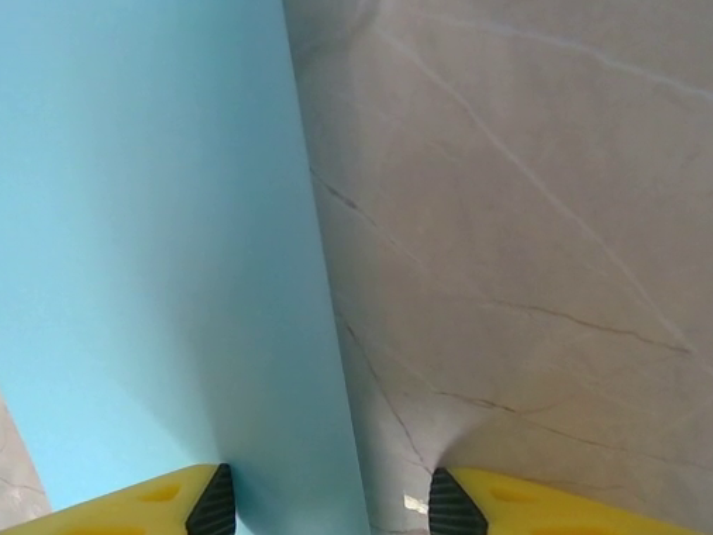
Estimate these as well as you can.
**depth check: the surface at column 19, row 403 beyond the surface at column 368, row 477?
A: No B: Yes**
B

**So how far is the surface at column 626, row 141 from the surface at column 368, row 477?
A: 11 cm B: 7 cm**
B

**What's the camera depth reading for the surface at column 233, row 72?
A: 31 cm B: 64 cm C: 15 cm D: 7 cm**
D

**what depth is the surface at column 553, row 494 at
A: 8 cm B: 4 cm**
A

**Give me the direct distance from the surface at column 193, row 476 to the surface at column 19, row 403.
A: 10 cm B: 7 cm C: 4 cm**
B

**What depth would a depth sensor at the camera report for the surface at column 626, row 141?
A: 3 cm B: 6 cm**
B

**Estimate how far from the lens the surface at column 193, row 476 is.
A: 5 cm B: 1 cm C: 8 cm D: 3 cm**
C

